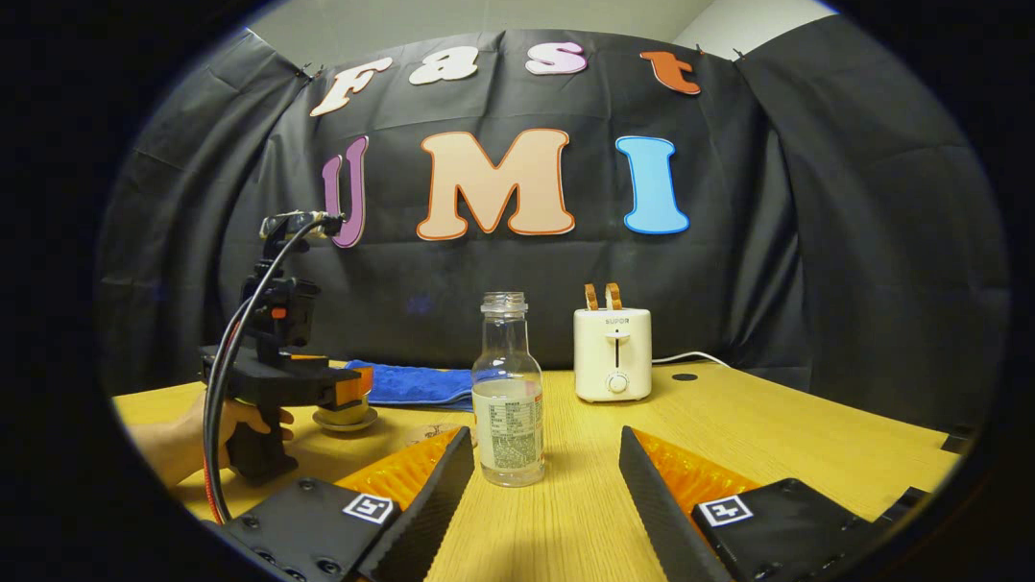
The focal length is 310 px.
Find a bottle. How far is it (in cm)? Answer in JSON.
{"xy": [508, 387], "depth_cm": 24.1}
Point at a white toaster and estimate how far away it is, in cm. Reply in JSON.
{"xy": [611, 329], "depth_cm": 47.7}
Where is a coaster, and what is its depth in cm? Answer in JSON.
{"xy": [372, 414], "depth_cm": 34.3}
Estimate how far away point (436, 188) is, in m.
0.683
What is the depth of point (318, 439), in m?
0.270
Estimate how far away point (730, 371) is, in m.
0.631
